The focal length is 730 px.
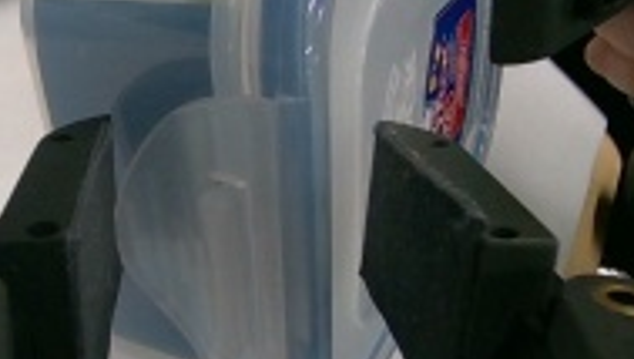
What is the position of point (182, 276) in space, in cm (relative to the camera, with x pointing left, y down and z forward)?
(2.4, 1.7, 12.5)

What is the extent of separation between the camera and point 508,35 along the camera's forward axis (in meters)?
0.178

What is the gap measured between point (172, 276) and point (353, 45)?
50 millimetres

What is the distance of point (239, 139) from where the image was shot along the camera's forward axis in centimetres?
10.3

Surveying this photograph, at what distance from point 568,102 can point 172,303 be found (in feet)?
1.251

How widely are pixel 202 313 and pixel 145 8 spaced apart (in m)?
0.053

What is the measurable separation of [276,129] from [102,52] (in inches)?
1.45

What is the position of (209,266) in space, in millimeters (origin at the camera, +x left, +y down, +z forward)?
(18, 15, 120)

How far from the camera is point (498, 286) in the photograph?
83 mm

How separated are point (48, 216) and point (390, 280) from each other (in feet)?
0.161

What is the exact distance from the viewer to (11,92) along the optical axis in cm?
21.0

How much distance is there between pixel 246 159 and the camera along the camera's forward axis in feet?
0.338

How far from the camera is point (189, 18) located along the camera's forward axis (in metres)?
0.104

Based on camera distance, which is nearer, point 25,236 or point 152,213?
point 25,236

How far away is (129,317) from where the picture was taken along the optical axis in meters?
0.140

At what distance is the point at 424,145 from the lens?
0.104 metres

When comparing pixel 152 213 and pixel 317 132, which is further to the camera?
pixel 152 213

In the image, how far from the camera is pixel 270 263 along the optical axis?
0.364 feet

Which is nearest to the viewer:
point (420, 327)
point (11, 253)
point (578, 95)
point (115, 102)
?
point (11, 253)

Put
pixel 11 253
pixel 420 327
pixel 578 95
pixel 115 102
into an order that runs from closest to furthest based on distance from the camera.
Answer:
pixel 11 253
pixel 420 327
pixel 115 102
pixel 578 95

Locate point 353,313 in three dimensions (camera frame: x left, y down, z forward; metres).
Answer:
(-0.006, 0.025, 0.138)

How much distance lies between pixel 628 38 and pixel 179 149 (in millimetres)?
194
